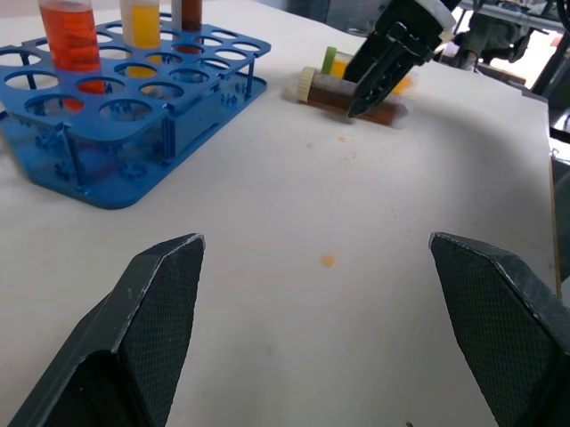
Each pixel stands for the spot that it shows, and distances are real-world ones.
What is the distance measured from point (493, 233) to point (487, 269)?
196 mm

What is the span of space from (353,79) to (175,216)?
25.0 cm

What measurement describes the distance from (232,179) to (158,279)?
0.562ft

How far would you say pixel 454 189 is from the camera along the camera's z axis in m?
0.279

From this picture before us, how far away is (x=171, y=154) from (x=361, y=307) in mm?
153

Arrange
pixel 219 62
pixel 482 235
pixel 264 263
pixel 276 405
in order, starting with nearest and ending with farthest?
pixel 276 405, pixel 264 263, pixel 482 235, pixel 219 62

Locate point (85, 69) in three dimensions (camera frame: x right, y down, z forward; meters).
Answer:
(-0.130, -0.094, 0.225)

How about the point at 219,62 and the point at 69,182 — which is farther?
the point at 219,62

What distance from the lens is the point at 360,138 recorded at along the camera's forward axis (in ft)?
1.055

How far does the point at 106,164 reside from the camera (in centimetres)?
22.1

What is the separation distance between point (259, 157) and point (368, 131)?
127mm

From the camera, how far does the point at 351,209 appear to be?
235mm

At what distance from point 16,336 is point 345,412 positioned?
0.128 metres

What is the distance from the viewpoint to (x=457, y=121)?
1.316 feet

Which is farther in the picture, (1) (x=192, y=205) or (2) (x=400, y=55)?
(2) (x=400, y=55)

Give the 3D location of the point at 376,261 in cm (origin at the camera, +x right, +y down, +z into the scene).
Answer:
(5.1, 2.7, 19.9)

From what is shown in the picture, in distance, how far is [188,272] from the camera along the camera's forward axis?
0.089 metres

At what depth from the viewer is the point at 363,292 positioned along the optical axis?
179mm

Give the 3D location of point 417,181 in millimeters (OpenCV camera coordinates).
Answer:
(105, -26, 280)

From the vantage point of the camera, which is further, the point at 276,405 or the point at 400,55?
the point at 400,55

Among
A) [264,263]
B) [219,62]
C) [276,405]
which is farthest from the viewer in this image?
[219,62]

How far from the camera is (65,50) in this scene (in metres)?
0.215

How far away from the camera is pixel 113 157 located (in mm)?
227
